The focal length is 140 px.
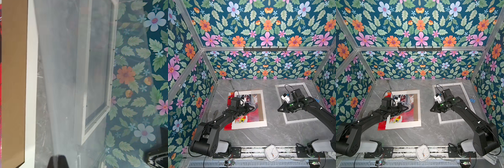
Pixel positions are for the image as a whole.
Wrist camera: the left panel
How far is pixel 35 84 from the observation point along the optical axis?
0.703 ft

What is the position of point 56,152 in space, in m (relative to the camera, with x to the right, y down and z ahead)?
(-0.036, 0.080, 0.177)

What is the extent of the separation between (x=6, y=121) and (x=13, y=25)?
0.369 ft

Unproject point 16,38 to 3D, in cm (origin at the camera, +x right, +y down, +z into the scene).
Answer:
(-8.7, -5.4, 17.1)

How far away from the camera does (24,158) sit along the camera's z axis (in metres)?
0.207

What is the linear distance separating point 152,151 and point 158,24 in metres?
0.650

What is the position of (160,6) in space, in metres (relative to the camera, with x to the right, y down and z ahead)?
(0.348, -0.340, 0.736)

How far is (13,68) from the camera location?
17.0 centimetres

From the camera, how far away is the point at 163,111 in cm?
74.0

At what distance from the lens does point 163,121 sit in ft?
2.430

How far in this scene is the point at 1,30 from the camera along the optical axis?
0.491ft

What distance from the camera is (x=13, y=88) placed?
0.569 ft

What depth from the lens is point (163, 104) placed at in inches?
29.15

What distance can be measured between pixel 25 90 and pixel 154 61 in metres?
0.698

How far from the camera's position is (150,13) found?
0.751 metres

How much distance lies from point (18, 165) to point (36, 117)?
0.068 meters
